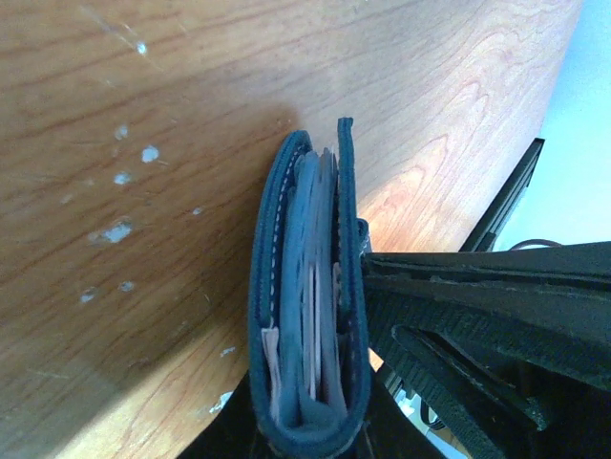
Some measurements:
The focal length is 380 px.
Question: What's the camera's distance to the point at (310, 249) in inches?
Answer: 3.0 inches.

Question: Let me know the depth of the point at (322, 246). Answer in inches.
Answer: 3.1 inches.

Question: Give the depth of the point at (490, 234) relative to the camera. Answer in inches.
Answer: 16.1 inches.

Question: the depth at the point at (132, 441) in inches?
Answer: 3.5 inches.

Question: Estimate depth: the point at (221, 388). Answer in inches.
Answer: 4.4 inches.

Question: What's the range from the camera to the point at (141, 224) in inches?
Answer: 2.8 inches.

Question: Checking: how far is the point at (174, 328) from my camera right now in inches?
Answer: 3.4 inches.

